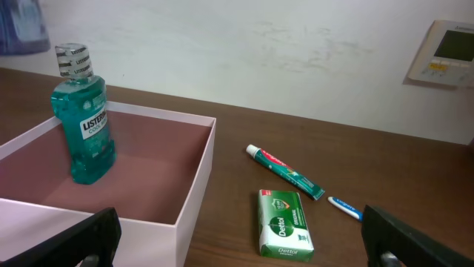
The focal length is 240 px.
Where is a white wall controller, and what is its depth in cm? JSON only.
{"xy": [443, 63], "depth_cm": 51.1}
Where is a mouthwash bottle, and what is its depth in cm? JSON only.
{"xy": [78, 97], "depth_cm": 26.6}
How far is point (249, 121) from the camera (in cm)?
56.6
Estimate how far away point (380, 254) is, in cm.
8.3
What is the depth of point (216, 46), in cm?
56.5
